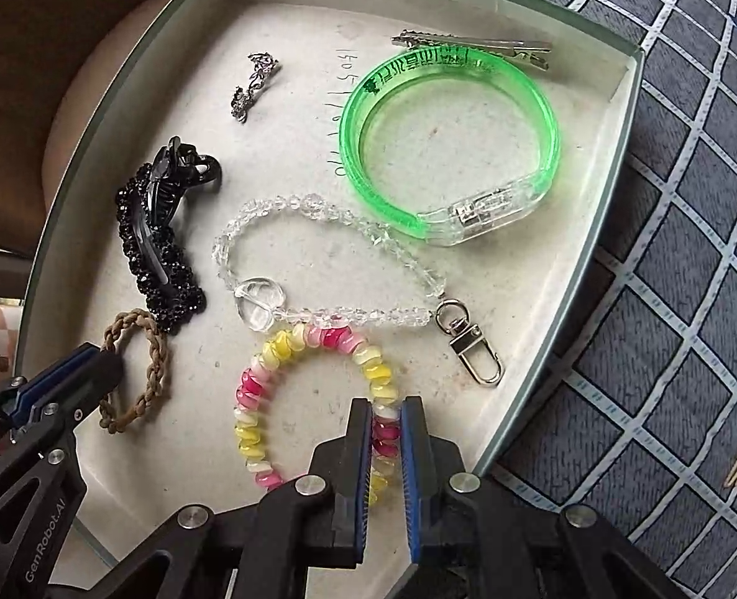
Please report the distance between the lens and the silver charm located at column 256, row 83. Measure in mm. Number only.
147
what is distance of the shallow white box located at column 544, row 247 to the camera
Measure in mm. Number only.
122
Which is the far one, the black beaded clip located at column 163, row 262 or the silver alligator clip located at column 473, row 45?
black beaded clip
What is the distance between the silver alligator clip located at column 473, row 45 and the shallow white box located at column 544, row 247, measured point to point, in mm? Number only.
85
